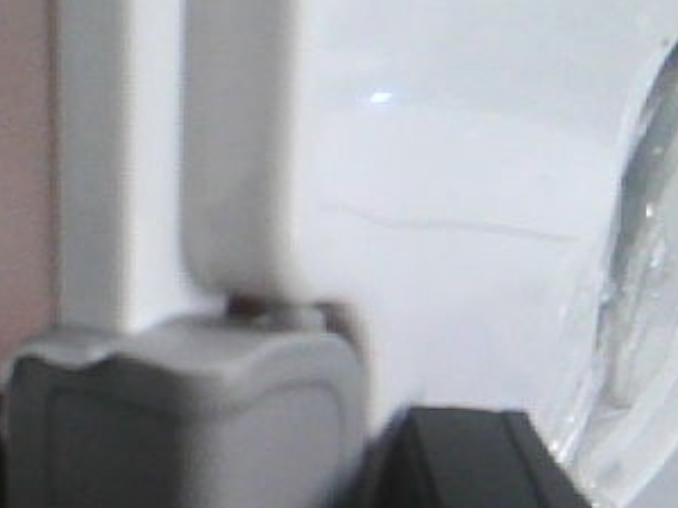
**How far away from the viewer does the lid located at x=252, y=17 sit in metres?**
0.087 meters

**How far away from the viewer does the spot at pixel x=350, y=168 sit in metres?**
0.100 meters

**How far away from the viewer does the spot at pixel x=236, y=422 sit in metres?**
0.085 meters

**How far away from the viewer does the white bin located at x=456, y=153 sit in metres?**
0.122 meters

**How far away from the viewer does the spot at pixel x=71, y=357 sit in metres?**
0.086 meters

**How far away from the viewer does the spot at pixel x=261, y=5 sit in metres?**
0.087 meters

